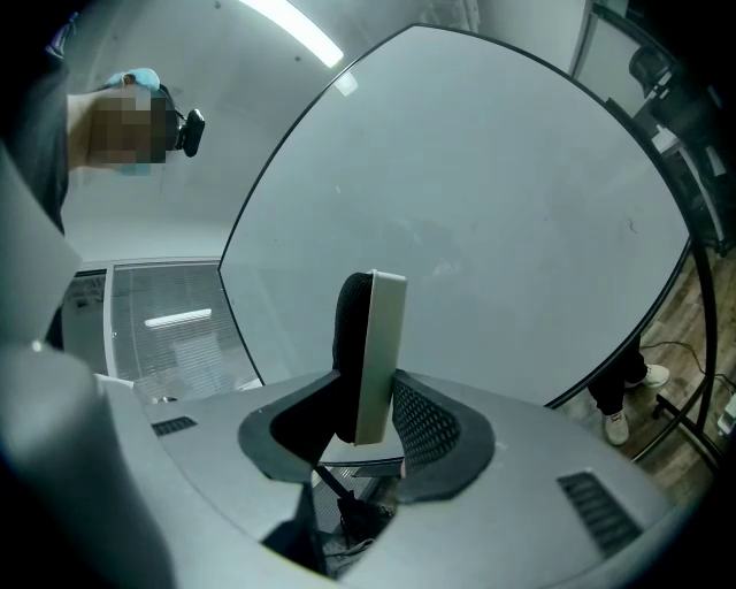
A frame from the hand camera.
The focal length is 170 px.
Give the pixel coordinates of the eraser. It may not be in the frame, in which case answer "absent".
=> (x=370, y=346)
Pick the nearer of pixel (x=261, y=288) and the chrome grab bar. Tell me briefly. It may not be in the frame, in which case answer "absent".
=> absent
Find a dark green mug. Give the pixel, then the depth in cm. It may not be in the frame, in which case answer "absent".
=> absent
